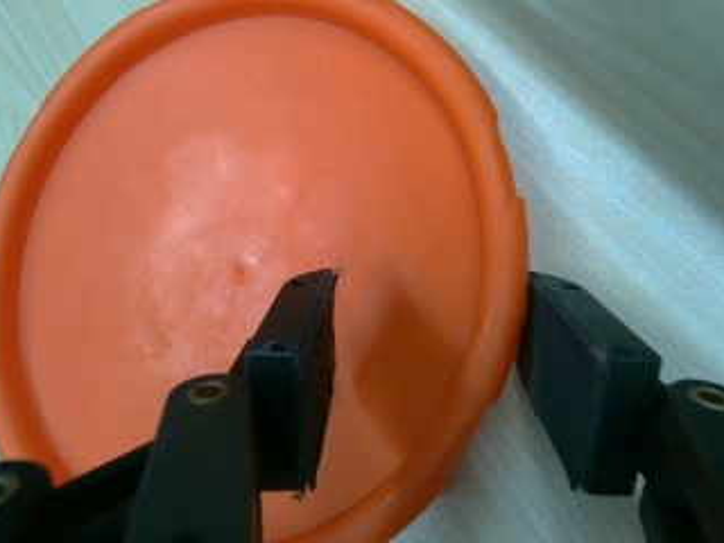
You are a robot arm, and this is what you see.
Q1. Give me the range from the camera to pixel (39,351). Answer in cm. Roughly is fine. Say it as you would aloud.
A1. fourteen centimetres

Q2. Work out how far pixel (718,87) is from the camera's viewpoint. Answer in cm. Roughly is fine. Say it as you would aloud.
A2. ten centimetres

Q3. Camera-to-pixel (91,159) range? Answer in cm. Roughly is fine. Say it as you would aloud.
A3. fourteen centimetres

Q4. Estimate the camera's range to pixel (584,345). Answer in cm. Roughly is fine. Say it as you would aloud.
A4. seven centimetres

Q5. What depth would a depth sensor at the camera report for pixel (213,44)? Answer in cm. Roughly is fine. Say it as you would aloud.
A5. fourteen centimetres

Q6. is pixel (634,48) further away than 20 centimetres from cam
(yes/no)
A6. no

Q7. Give me the range from the camera to pixel (288,154). Answer in cm. Roughly is fine. Say it as you would aloud.
A7. thirteen centimetres

Q8. Say how far pixel (584,345) is from pixel (718,87). Answer in cm. Roughly is fine. Say it as you would aloud.
A8. eight centimetres

